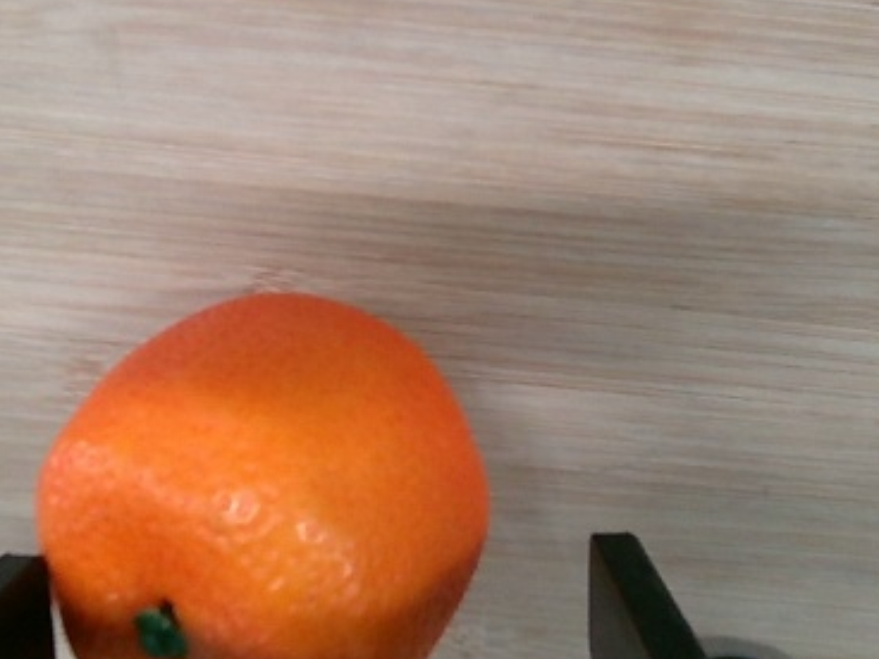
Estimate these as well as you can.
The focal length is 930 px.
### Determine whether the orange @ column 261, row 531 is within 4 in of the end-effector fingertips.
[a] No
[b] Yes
[b] Yes

